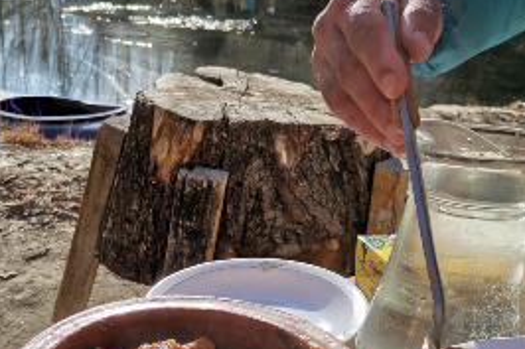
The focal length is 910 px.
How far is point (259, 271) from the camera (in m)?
0.87
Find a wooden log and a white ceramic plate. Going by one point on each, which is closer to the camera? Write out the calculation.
Wooden log: pixel (259, 164), depth ≈ 150.1 cm
White ceramic plate: pixel (277, 290), depth ≈ 85.5 cm
Compare the depths: 85.5 < 150.1
Closer to the camera: white ceramic plate
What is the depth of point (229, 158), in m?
1.49
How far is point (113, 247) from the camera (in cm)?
163.5
